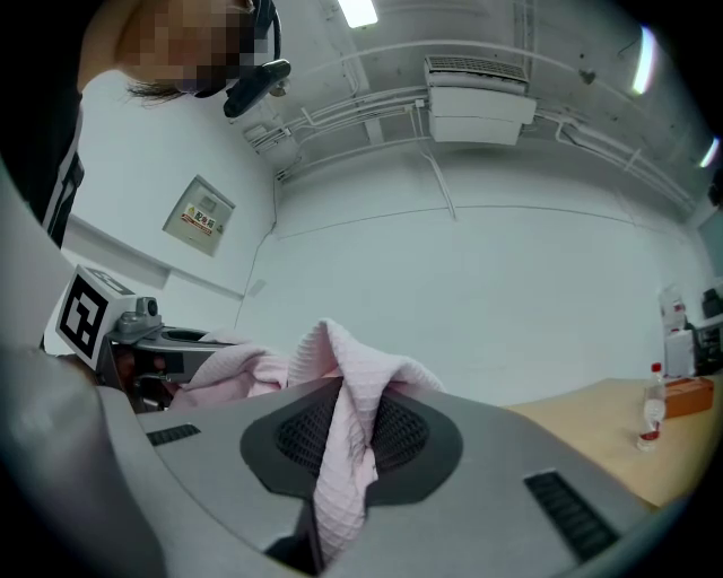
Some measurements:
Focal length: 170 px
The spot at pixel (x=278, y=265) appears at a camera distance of 1.51 m.
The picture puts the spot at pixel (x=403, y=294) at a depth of 1.09 m.
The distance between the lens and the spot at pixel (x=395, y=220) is 1.28 m.
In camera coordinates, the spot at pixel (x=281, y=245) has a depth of 1.58 m.
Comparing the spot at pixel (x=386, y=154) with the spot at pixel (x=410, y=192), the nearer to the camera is the spot at pixel (x=410, y=192).
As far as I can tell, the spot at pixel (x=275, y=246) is 1.60 m from the camera.
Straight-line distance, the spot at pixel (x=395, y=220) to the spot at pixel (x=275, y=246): 1.20 m.
